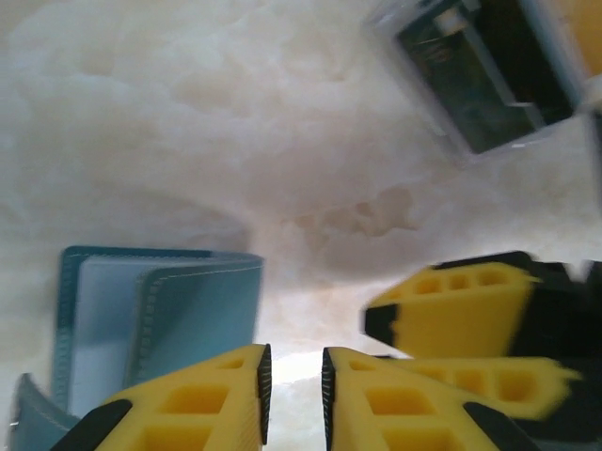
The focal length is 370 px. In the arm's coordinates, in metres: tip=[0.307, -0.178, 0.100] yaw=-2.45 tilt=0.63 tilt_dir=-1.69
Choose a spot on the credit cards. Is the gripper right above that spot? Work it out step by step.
Credit cards: at (470, 85)
Where the gripper would land: (234, 315)
Offset right in the image ≈ 0.126 m
Offset up in the image ≈ 0.106 m
Image right, in the arm's axes = (cos(yaw), sin(yaw)) = (cos(-2.45), sin(-2.45)) = (-0.770, -0.638)
Image up, in the arm's axes = (-sin(yaw), cos(yaw)) = (0.638, -0.770)
Move = offset right · image right + offset up · image up = 0.126 · (-0.770, -0.638) + 0.106 · (0.638, -0.770) = (-0.029, -0.162) m
New position = tip + move = (0.307, -0.178) + (-0.029, -0.162) = (0.278, -0.340) m
Length of the move = √((-0.029)² + (-0.162)²) = 0.165 m
Lined up (within 0.02 m)? 0.165 ≥ 0.02, so no
